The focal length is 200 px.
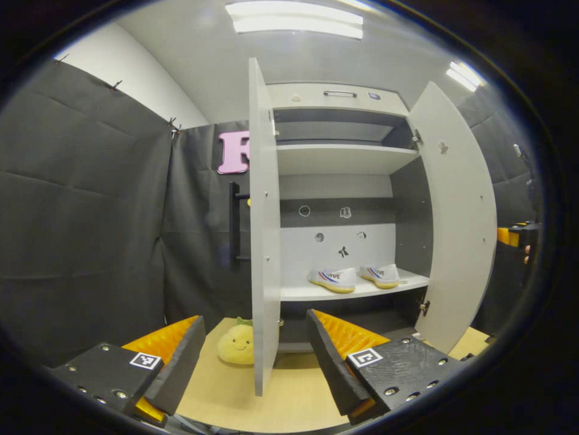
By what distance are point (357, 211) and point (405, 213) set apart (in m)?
0.21

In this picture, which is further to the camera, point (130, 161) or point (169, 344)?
point (130, 161)

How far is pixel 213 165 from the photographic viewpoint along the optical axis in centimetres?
109.8

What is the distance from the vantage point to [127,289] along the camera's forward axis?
62.5 centimetres

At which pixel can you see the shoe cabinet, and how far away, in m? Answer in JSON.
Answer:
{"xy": [345, 181], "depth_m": 0.792}

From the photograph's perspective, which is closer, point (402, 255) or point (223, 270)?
point (402, 255)

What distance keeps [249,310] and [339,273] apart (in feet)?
2.52

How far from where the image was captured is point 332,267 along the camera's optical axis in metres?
0.76

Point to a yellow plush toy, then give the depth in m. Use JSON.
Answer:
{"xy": [236, 344], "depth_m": 0.555}

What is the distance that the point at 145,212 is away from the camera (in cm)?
82.5

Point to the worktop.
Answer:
(242,393)

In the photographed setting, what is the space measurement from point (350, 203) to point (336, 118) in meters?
0.39

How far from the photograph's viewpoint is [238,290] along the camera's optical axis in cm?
100.6

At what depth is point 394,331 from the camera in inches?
19.97

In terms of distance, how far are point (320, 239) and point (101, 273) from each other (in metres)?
0.97

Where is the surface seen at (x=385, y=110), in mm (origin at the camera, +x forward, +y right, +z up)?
(507, 352, 407)

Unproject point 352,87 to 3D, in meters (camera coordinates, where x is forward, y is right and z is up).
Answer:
(0.517, 0.256, 0.520)

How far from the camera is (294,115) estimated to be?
1.864ft

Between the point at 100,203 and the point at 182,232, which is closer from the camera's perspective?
the point at 100,203

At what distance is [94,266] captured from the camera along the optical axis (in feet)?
1.52
